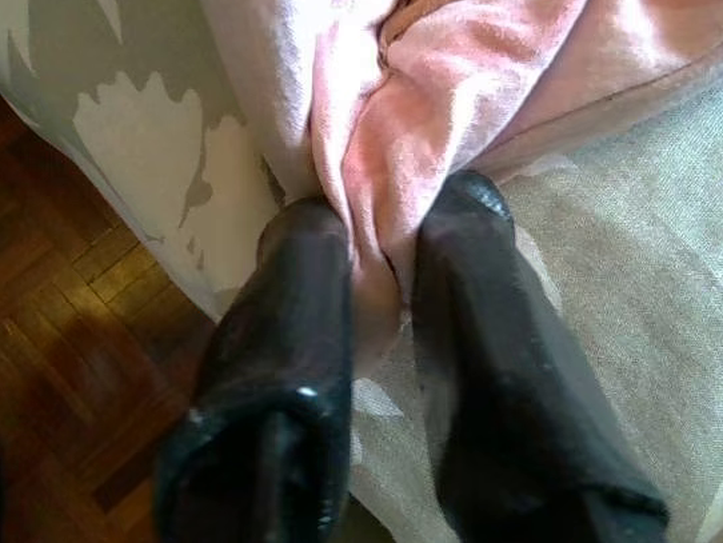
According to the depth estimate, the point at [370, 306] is 3.4 inches from the camera.
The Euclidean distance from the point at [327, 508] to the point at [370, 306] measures 1.2 inches.
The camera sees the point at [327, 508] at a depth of 2.7 inches.
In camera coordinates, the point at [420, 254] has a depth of 3.1 inches.
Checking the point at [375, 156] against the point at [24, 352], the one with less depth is the point at [375, 156].
